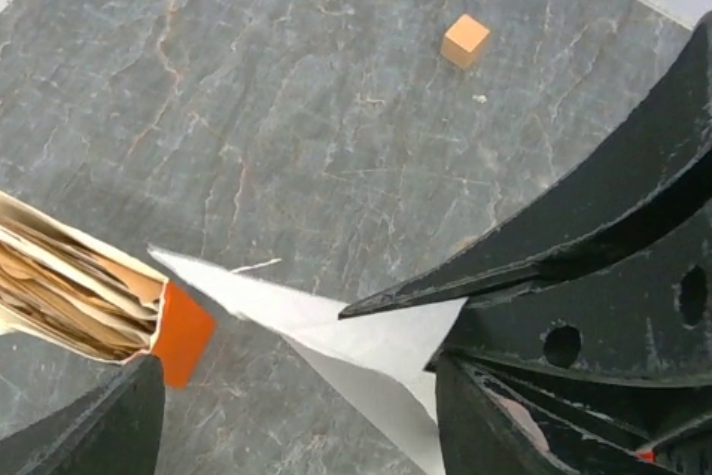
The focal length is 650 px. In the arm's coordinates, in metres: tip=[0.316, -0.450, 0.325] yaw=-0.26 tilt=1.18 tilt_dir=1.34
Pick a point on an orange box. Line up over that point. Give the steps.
Orange box: pixel (42, 279)
Going straight down, the gripper lands at: (334, 446)
Gap right in the picture ≈ -0.160 m
Gap up in the picture ≈ 0.087 m
Picture right, in the arm's axes = (cos(yaw), sin(yaw)) = (cos(-0.26), sin(-0.26)) = (0.966, -0.257)
Picture up, in the arm's axes = (-sin(yaw), cos(yaw)) = (0.257, 0.966)
Move = gap right × picture right + gap up × picture up = -0.160 × (0.966, -0.257) + 0.087 × (0.257, 0.966) = (-0.132, 0.125) m
Goal = tip + move = (0.316, -0.450) + (-0.132, 0.125) = (0.184, -0.325) m
Length of the move = √((-0.132)² + 0.125²) = 0.182 m
Lined up before moving (within 0.02 m)? 0.182 ≥ 0.02, so no
